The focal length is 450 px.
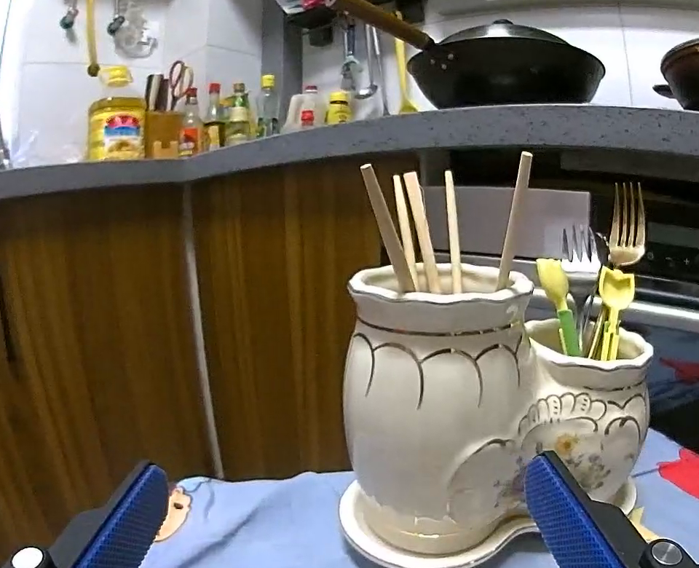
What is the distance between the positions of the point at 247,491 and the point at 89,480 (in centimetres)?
59.2

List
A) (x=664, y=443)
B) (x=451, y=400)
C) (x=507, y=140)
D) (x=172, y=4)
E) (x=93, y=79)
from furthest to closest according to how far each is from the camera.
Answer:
(x=172, y=4) > (x=93, y=79) > (x=507, y=140) > (x=664, y=443) > (x=451, y=400)

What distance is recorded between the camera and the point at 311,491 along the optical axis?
10.45 inches

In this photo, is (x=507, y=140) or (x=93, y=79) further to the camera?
(x=93, y=79)

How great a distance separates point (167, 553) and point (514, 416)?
196 mm

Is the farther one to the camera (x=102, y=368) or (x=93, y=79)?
(x=93, y=79)

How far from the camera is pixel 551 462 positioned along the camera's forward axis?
0.098 meters

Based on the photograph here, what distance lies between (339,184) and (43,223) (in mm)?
461

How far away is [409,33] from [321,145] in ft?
0.732

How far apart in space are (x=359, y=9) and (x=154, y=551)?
620mm

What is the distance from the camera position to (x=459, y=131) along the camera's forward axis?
44.6 centimetres

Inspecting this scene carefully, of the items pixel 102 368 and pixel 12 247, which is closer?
pixel 12 247

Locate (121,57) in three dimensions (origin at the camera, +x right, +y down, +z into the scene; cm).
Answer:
(-68.8, -71.8, 112.4)

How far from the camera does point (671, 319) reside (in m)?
0.323

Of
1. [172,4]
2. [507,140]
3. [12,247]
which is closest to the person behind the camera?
[507,140]

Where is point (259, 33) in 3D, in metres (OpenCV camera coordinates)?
(-0.280, -0.806, 1.251)

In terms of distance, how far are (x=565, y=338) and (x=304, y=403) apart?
0.530 metres

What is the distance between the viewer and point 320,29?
121.3 centimetres

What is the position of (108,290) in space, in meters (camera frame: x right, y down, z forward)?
(-0.406, 0.002, 0.683)

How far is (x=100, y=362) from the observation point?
0.674 m

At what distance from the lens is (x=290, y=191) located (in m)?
0.639

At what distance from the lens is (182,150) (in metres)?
1.076

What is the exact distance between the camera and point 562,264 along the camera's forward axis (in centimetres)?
25.6
